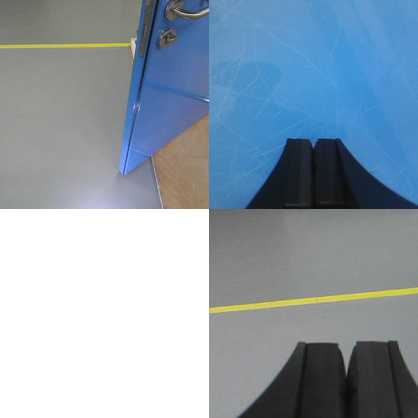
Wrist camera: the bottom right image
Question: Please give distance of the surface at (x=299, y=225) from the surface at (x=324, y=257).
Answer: 2.0 ft

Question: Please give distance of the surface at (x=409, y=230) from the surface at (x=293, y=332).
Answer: 4.0 ft

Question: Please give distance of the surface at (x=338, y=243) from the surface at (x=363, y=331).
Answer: 3.1 ft

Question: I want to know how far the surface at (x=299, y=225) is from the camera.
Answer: 9.1 ft

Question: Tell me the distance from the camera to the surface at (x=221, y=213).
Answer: 10.5 ft

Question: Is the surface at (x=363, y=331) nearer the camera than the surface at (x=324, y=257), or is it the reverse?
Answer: The surface at (x=363, y=331)

